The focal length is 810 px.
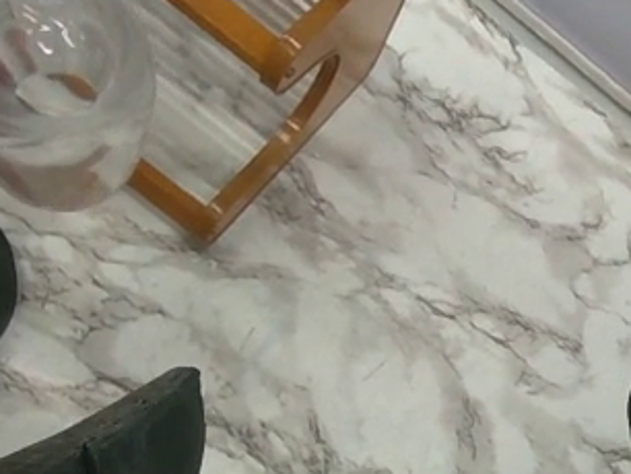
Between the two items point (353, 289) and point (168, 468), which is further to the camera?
point (353, 289)

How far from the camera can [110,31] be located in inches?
11.67

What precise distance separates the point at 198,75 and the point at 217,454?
0.25 metres

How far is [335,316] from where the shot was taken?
20.92 inches

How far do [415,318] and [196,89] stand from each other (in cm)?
21.3

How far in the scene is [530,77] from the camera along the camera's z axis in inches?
25.00

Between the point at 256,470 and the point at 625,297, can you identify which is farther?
the point at 625,297

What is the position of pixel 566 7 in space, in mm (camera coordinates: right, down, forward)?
(202, -187, 644)

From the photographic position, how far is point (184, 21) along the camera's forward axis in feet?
1.94

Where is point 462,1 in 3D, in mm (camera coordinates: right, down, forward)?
(118, -188, 649)

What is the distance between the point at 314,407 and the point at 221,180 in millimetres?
160

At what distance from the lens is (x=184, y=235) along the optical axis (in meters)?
0.53

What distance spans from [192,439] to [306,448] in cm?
36.3

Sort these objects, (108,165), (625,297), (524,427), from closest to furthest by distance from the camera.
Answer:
(108,165) → (524,427) → (625,297)

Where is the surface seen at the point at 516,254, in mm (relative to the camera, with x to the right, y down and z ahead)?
(145, 13, 574)

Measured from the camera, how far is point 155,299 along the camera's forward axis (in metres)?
0.52

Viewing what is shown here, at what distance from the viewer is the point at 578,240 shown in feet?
1.93

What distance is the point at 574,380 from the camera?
1.790ft

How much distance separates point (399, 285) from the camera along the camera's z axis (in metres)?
0.55

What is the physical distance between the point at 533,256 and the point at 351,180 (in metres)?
0.14

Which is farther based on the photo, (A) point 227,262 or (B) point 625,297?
(B) point 625,297

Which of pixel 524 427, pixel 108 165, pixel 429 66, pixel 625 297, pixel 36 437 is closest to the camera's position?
pixel 108 165

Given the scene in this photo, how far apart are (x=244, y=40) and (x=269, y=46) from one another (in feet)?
0.04
